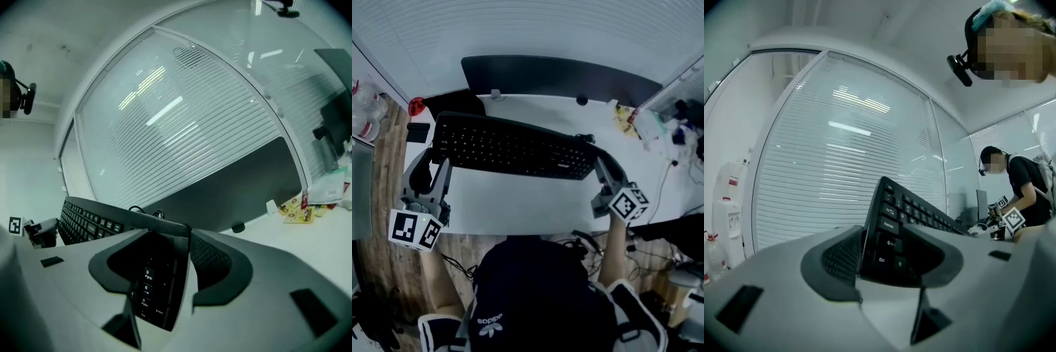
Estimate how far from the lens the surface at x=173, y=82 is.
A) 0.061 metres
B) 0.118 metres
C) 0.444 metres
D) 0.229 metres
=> C)
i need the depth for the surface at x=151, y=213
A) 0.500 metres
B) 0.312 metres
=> A)
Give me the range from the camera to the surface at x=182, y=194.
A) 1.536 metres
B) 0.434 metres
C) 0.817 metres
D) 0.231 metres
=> B)
